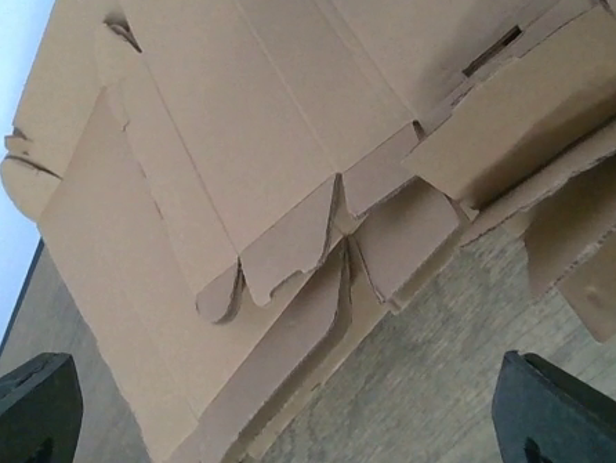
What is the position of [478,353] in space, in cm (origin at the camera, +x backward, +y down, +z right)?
(-26.2, 5.7, 8.0)

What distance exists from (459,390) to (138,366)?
24.7 cm

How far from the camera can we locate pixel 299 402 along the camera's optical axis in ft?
1.001

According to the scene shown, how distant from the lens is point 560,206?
21.2cm

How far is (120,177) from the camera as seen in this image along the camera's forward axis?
41.3 centimetres

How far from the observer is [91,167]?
440 millimetres

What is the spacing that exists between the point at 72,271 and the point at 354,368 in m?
0.285

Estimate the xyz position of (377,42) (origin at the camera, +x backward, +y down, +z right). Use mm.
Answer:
(-269, -96, 35)

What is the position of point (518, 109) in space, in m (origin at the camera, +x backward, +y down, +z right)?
(-0.202, -0.045, 0.078)

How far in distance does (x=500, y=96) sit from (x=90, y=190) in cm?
35.4

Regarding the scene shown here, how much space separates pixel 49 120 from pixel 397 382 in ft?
1.151

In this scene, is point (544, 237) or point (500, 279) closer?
point (544, 237)

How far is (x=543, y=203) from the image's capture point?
23.3 centimetres

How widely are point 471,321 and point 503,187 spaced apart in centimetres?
6.9

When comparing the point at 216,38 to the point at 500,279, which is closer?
the point at 500,279

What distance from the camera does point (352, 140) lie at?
0.920ft

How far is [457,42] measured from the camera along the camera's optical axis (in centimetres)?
24.6

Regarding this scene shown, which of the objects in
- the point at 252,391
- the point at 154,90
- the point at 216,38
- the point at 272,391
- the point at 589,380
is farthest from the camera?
the point at 154,90

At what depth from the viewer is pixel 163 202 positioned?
1.220 ft

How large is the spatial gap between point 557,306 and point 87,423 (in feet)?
1.340

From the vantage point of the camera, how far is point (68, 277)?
46.9 cm

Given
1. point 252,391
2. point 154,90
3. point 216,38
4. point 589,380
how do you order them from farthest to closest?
point 154,90 > point 216,38 > point 252,391 > point 589,380

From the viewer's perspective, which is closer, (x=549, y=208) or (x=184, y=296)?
(x=549, y=208)
